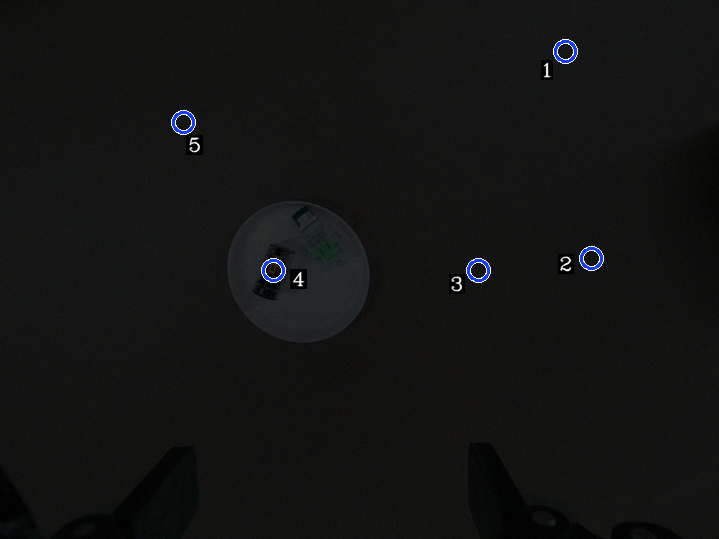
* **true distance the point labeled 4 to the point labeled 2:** 38.6 cm.
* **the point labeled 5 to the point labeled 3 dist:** 41.2 cm.
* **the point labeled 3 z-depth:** 57.3 cm.
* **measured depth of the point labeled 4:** 57.0 cm.
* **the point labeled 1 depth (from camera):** 50.5 cm.
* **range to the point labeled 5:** 58.0 cm.
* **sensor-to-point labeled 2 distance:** 55.1 cm.
